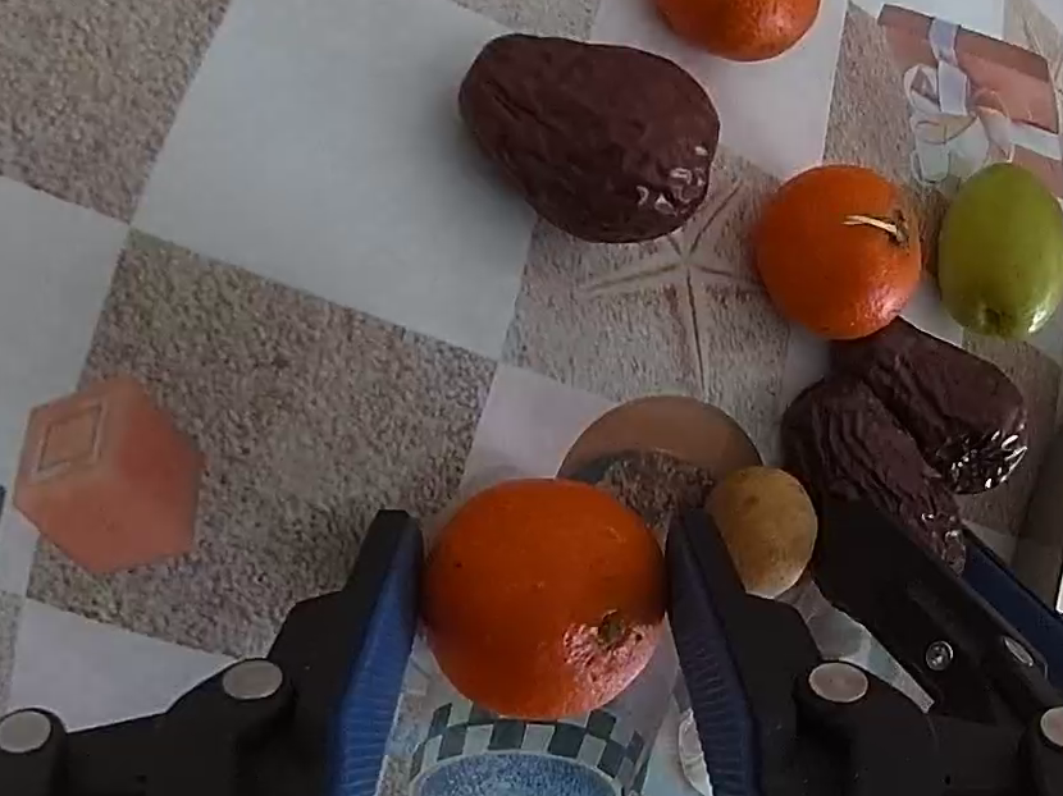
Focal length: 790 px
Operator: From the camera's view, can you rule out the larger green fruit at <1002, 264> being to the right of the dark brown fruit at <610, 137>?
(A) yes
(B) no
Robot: (B) no
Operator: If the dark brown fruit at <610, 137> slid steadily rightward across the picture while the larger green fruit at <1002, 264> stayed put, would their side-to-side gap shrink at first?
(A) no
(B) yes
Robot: (B) yes
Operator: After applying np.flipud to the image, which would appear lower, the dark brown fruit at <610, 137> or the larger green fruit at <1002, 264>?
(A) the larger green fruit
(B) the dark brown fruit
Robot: (B) the dark brown fruit
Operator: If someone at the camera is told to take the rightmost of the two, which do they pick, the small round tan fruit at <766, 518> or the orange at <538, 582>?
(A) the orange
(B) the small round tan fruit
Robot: (B) the small round tan fruit
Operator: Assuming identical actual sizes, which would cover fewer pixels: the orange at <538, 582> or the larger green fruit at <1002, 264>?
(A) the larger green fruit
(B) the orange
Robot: (A) the larger green fruit
